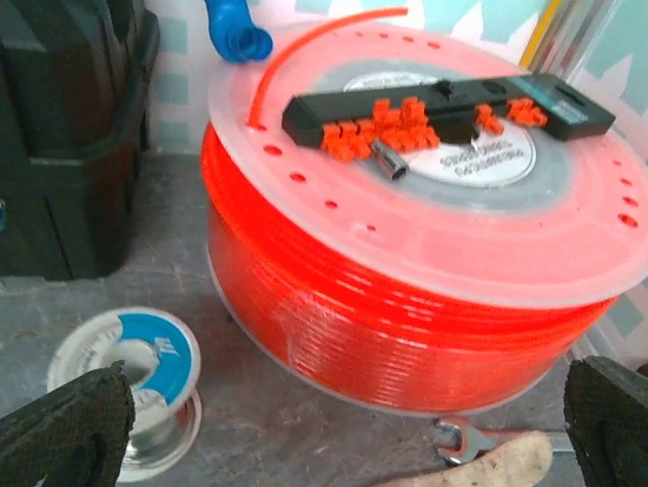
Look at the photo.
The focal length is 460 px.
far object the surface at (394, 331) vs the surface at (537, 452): The surface at (537, 452).
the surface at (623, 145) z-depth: 0.341 m.
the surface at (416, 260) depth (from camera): 0.212 m.
